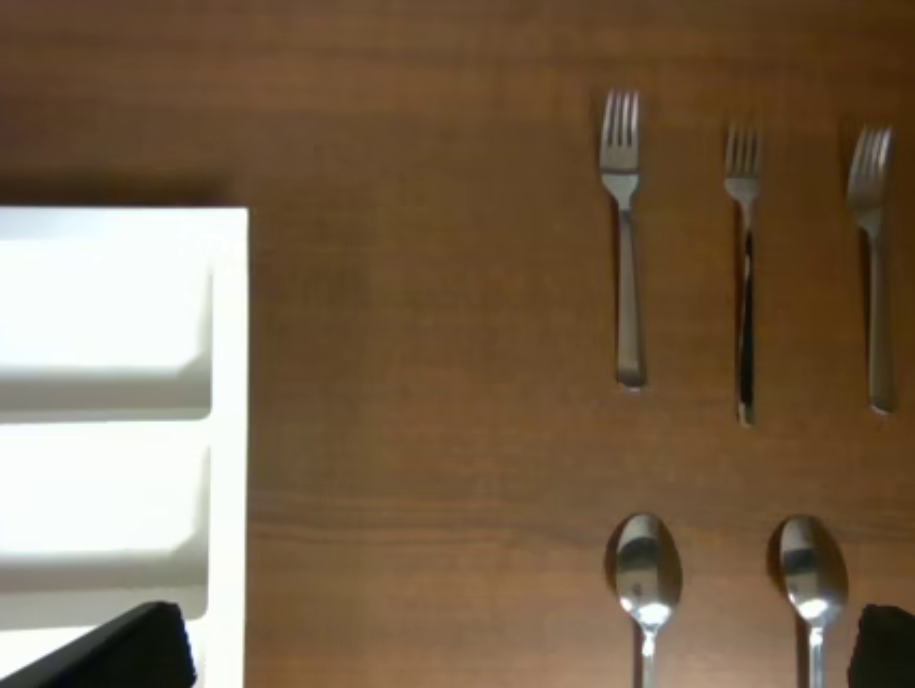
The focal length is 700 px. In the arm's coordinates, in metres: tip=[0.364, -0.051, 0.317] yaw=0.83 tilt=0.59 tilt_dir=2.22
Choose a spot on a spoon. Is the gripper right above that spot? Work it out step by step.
Spoon: at (645, 551)
Where the gripper would land: (448, 526)
Offset right in the picture ~ 0.120 m
Offset up in the picture ~ -0.014 m
Picture right, in the arm's axes = (cos(yaw), sin(yaw)) = (cos(0.83), sin(0.83)) = (0.675, 0.738)
Picture up, in the arm's axes = (-sin(yaw), cos(yaw)) = (-0.738, 0.675)
Move = offset right * picture right + offset up * picture up = 0.120 * (0.675, 0.738) + (-0.014) * (-0.738, 0.675) = (0.091, 0.079) m
Goal = tip + move = (0.364, -0.051) + (0.091, 0.079) = (0.455, 0.028) m
Length of the move = sqrt(0.091**2 + 0.079**2) = 0.121 m
Lined up (within 0.02 m)? 0.121 >= 0.02, so no
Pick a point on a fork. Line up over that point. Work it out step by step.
Fork: at (621, 99)
Where the gripper would land: (448, 526)
Offset right in the picture ~ 0.108 m
Offset up in the picture ~ 0.279 m
Picture right, in the arm's axes = (cos(yaw), sin(yaw)) = (cos(0.83), sin(0.83)) = (0.675, 0.738)
Picture up, in the arm's axes = (-sin(yaw), cos(yaw)) = (-0.738, 0.675)
Move = offset right * picture right + offset up * picture up = 0.108 * (0.675, 0.738) + 0.279 * (-0.738, 0.675) = (-0.133, 0.268) m
Goal = tip + move = (0.364, -0.051) + (-0.133, 0.268) = (0.231, 0.217) m
Length of the move = sqrt((-0.133)**2 + 0.268**2) = 0.299 m
Lined up before the move (within 0.02 m)? 0.299 >= 0.02, so no
